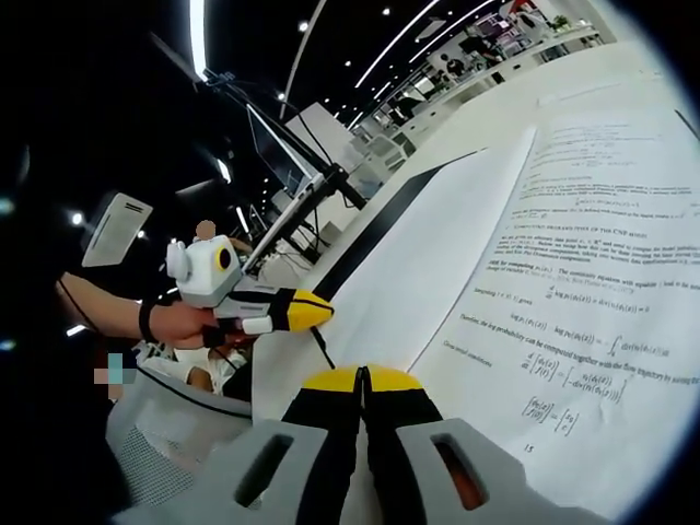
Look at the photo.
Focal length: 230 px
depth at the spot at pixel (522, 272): 9.5 cm
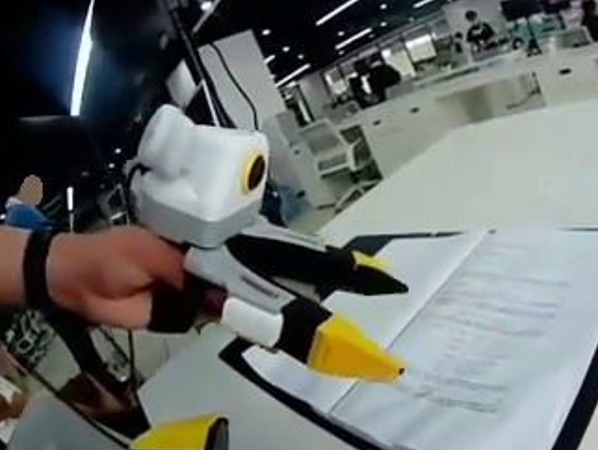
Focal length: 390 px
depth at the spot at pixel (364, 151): 346.0 cm
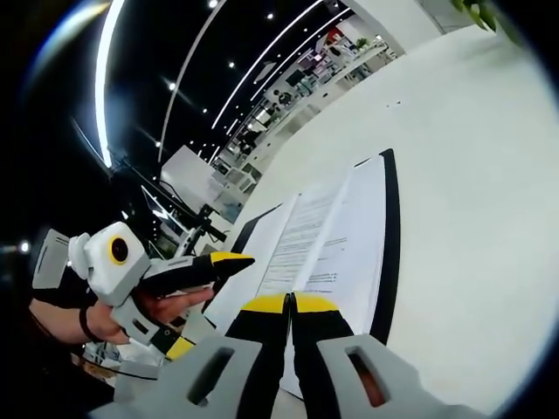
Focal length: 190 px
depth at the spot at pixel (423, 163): 16.7 cm
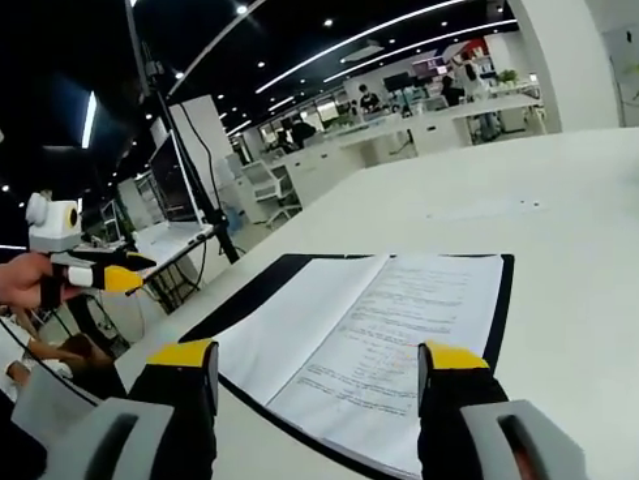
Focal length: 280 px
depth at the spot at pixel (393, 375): 24.0 cm
